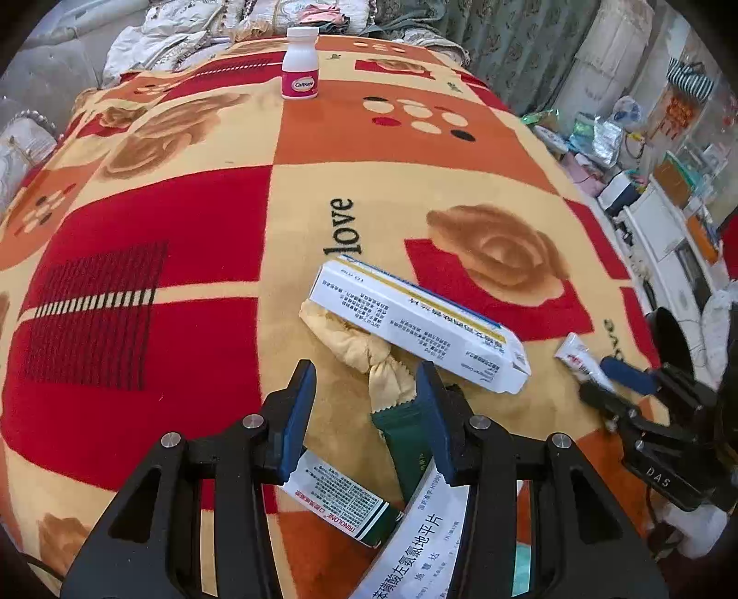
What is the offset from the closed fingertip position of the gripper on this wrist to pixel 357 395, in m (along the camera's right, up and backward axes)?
(-0.004, -0.015, -0.015)

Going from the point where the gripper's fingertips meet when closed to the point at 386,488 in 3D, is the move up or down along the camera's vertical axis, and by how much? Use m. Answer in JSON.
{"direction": "down", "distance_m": 0.061}

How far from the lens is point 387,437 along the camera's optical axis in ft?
0.427

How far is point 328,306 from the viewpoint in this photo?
14.1 centimetres

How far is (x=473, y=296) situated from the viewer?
186 mm

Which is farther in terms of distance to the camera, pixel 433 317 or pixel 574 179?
pixel 574 179

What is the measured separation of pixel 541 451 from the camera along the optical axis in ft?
0.217

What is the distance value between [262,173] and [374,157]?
10.5 cm

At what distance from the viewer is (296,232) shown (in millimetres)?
191

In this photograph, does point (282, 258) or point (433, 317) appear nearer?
point (433, 317)

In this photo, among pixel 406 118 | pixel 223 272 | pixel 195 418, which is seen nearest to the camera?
pixel 195 418

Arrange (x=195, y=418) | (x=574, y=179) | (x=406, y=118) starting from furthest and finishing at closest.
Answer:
(x=574, y=179) > (x=406, y=118) > (x=195, y=418)

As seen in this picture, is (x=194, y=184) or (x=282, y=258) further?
(x=194, y=184)

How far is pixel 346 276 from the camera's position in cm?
13.6

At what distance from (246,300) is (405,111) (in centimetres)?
31.4

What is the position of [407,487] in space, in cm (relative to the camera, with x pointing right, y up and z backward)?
(2.1, -9.1, -11.7)

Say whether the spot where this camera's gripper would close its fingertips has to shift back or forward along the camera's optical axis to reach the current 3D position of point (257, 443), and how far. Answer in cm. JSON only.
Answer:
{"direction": "back", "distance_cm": 6.0}

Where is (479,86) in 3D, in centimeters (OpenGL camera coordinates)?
(26.0, 48.9, -47.2)

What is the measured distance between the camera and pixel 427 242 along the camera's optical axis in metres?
0.203

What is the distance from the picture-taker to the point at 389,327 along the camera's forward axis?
0.137 metres

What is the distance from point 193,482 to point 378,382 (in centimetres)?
9.7

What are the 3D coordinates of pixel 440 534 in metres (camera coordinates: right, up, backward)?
(0.032, -0.100, -0.088)

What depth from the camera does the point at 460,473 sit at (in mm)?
63

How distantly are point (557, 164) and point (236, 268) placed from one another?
467 mm

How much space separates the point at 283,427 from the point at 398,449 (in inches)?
2.86

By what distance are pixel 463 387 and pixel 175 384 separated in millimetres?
166

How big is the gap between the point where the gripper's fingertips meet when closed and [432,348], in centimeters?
3.6
